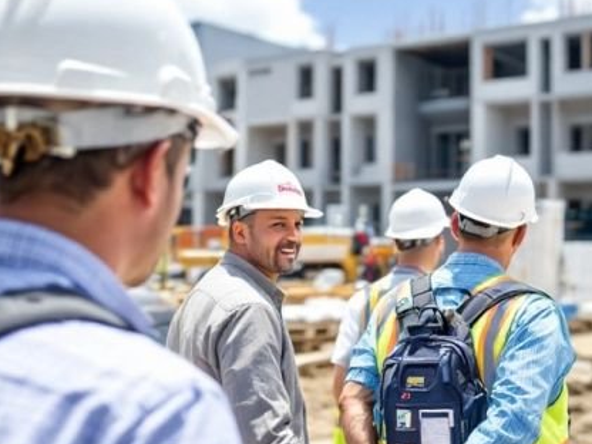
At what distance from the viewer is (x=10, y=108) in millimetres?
1375

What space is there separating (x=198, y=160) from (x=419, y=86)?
1130cm

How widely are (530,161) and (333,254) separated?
33.8ft

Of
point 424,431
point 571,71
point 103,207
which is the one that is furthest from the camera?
point 571,71

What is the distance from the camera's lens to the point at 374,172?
34.0 m

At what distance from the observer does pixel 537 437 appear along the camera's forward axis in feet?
8.54

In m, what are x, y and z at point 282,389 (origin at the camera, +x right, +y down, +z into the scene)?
(-0.04, 0.57, 3.00)

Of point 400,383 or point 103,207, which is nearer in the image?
point 103,207

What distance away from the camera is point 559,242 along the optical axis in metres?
17.3

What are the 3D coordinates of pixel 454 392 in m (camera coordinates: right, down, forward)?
(0.51, 0.55, 2.70)

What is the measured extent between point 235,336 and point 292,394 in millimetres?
338

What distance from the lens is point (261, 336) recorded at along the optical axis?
3022mm

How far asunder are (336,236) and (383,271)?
5.24 feet

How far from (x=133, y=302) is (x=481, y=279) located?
6.19ft

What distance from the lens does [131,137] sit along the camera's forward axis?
1373mm

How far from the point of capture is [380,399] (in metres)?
2.93

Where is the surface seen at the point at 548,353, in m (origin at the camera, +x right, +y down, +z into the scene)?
(0.80, 0.42, 2.63)

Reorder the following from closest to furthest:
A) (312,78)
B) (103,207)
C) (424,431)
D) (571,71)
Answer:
(103,207) → (424,431) → (571,71) → (312,78)

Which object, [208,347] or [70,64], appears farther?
[208,347]

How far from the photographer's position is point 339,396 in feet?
12.1

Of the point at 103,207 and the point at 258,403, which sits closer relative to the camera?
the point at 103,207

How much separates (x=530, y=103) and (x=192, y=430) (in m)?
30.9

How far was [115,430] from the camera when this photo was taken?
1086mm
